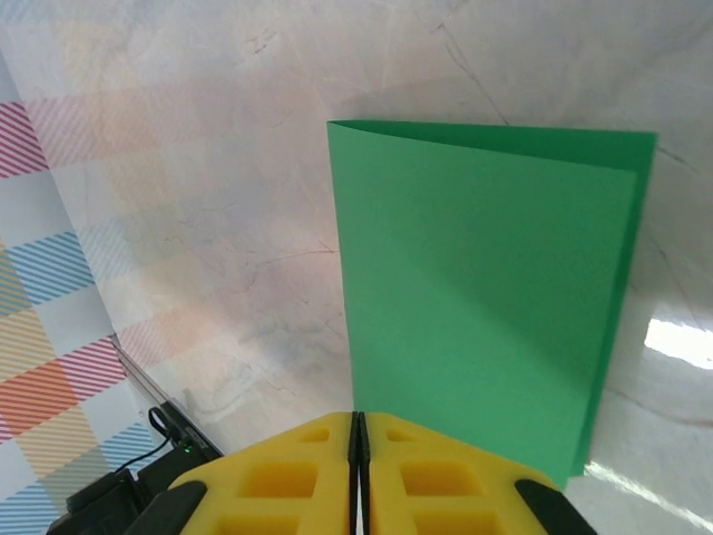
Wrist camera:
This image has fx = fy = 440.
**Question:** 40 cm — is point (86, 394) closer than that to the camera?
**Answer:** No.

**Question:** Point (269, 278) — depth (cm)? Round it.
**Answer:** 22 cm.

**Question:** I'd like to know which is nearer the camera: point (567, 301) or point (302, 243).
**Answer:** Point (567, 301).

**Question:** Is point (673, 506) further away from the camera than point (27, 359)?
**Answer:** No.

